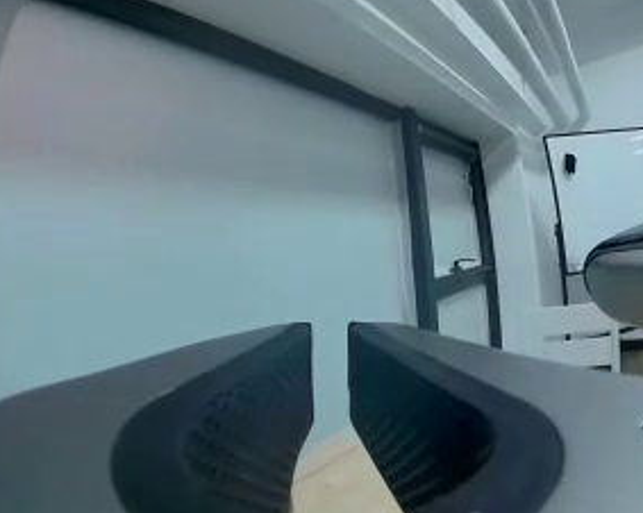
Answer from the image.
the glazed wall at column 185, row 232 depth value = 87 centimeters
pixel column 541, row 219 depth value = 216 centimeters
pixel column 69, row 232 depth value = 67 centimeters
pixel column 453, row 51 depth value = 131 centimeters
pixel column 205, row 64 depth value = 87 centimeters
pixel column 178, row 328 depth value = 86 centimeters
